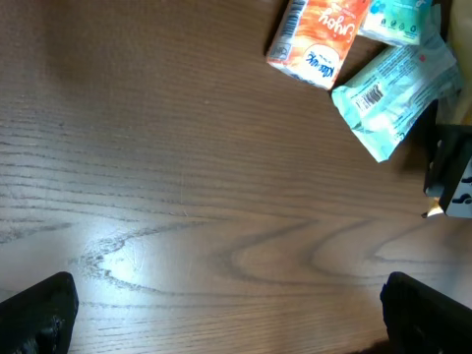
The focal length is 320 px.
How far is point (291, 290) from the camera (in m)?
0.343
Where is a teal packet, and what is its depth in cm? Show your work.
Location: (411, 77)
Opposite edges: (352, 131), (448, 50)
Apparent size = √((448 − 352)² + (131 − 50)²) = 126 px
Actual size ≈ 10.9 cm
Depth = focal length × actual size ÷ apparent size = 320 × 10.9 ÷ 126 = 27.7 cm
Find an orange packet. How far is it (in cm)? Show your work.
Location: (321, 23)
Opposite edges: (283, 16), (350, 47)
Apparent size = √((350 − 283)² + (47 − 16)²) = 74 px
Actual size ≈ 5.4 cm
Depth = focal length × actual size ÷ apparent size = 320 × 5.4 ÷ 74 = 23.4 cm
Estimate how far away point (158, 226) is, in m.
0.256
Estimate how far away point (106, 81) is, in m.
0.207
